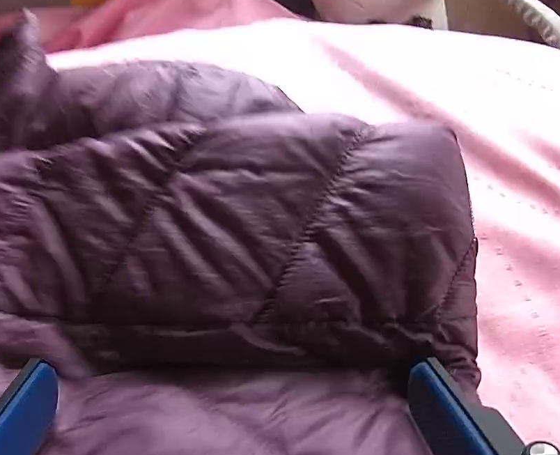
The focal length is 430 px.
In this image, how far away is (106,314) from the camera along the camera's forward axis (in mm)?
120

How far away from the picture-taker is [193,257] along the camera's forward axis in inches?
4.75

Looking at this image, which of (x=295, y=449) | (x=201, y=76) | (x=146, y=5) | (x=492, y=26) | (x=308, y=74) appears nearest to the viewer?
(x=295, y=449)

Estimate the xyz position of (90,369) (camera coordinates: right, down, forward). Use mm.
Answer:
(-57, 43, 117)

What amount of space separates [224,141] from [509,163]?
17.3cm

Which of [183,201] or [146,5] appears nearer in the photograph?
[183,201]

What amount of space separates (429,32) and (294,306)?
315mm

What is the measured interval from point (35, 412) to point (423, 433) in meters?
0.100

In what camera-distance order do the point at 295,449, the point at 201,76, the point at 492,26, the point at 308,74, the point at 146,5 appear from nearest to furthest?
the point at 295,449 < the point at 201,76 < the point at 308,74 < the point at 146,5 < the point at 492,26

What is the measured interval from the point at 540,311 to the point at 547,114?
17.1 cm

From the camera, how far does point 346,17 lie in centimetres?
76.0

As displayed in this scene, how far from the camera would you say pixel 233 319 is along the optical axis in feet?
0.380

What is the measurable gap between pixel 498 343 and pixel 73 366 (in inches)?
6.22

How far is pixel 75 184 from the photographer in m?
0.135

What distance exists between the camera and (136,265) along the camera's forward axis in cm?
12.1

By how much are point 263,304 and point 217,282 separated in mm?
14

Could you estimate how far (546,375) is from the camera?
14.6 centimetres

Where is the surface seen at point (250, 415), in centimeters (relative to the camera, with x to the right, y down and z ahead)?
(-0.7, 4.9, 10.6)

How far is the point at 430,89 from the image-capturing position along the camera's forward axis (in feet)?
0.848

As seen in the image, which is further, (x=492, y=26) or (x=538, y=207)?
(x=492, y=26)

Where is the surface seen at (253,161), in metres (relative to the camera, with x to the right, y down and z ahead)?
(-0.008, -0.021, 0.133)

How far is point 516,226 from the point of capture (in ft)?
0.642

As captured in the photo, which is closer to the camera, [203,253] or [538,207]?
[203,253]
